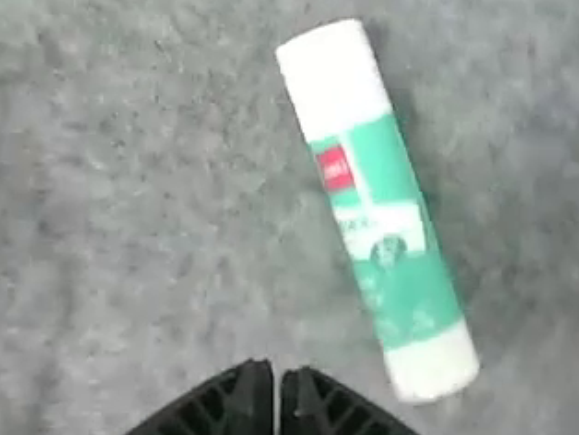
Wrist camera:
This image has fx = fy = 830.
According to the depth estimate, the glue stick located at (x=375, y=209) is 17.3 centimetres from the camera.
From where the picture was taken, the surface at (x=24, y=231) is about 18.7 centimetres away.
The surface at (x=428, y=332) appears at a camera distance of 17.5 centimetres.
